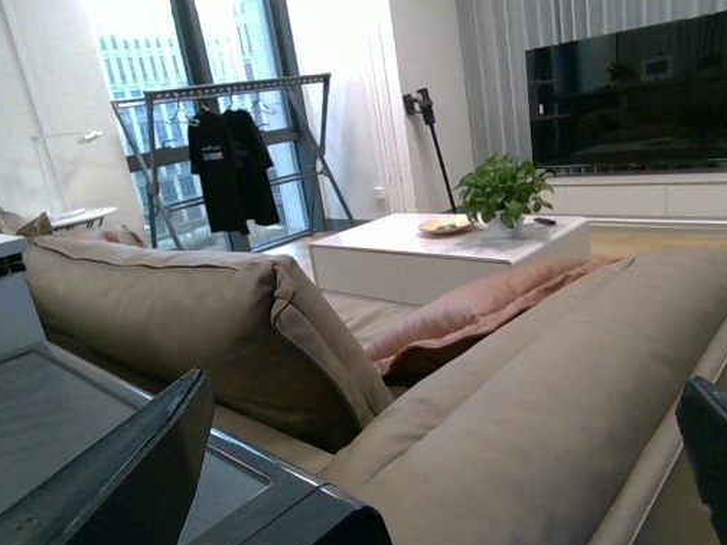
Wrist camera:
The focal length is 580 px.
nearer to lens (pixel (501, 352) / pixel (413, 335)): Pixel (501, 352)
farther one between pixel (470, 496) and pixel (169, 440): Pixel (470, 496)
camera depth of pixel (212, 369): 677 millimeters
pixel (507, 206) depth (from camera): 2280 millimeters
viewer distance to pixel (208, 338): 666 millimeters
